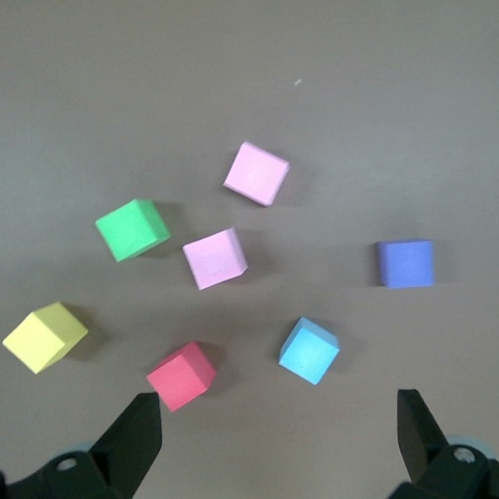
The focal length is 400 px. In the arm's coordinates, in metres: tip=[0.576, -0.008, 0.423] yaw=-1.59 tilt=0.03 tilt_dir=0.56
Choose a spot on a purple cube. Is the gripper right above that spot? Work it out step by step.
Purple cube: pixel (405, 263)
Where the gripper would land: (301, 266)
Offset right in the image ≈ 0.139 m
Offset up in the image ≈ 0.011 m
Image right, in the arm's axes = (cos(yaw), sin(yaw)) = (cos(-1.59), sin(-1.59)) = (-0.019, -1.000)
Image up, in the arm's axes = (-sin(yaw), cos(yaw)) = (1.000, -0.019)
Move = offset right × image right + offset up × image up = 0.139 × (-0.019, -1.000) + 0.011 × (1.000, -0.019) = (0.008, -0.139) m
Goal = tip + move = (0.576, -0.008) + (0.008, -0.139) = (0.584, -0.147) m
Distance to move = √(0.008² + (-0.139)²) = 0.139 m
Lined up (within 0.02 m)? 0.139 ≥ 0.02, so no
